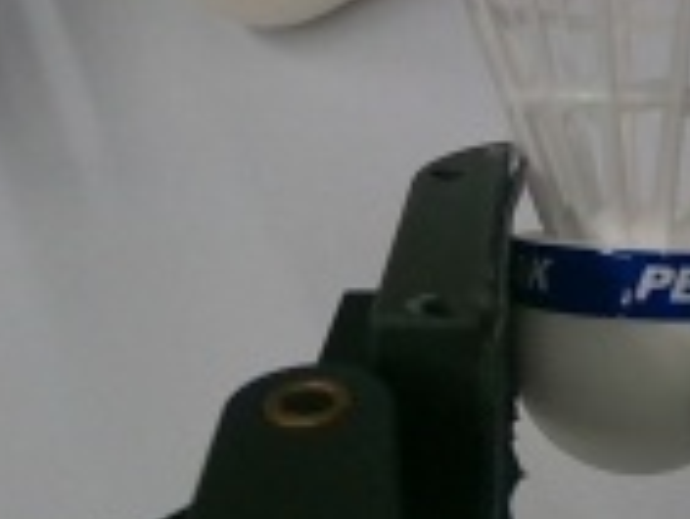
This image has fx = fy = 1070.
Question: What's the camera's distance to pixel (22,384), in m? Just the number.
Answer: 0.286

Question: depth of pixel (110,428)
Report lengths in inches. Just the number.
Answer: 10.6

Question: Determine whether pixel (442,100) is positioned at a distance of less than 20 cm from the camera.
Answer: nope

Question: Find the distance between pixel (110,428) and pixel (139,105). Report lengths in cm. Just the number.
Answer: 9.2

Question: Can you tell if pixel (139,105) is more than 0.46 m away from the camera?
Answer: nope

